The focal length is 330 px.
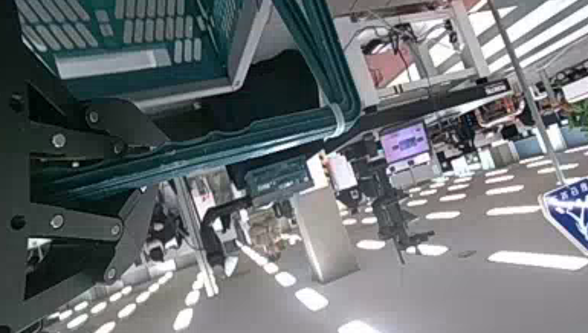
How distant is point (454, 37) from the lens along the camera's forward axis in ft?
7.593

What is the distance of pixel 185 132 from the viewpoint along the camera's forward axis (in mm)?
2701

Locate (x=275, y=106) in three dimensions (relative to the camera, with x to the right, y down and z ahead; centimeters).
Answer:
(-12.5, -42.2, 232.6)

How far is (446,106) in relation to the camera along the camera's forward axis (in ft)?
6.811

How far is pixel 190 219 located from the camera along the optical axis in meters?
2.742

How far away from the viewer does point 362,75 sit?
1960 millimetres

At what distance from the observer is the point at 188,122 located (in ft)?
8.940

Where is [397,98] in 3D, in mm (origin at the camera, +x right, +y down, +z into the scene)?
(640, -419, 2015)

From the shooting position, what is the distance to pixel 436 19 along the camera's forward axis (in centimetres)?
221.9

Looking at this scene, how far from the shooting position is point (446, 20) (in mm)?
2292

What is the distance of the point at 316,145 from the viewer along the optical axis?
2618 millimetres
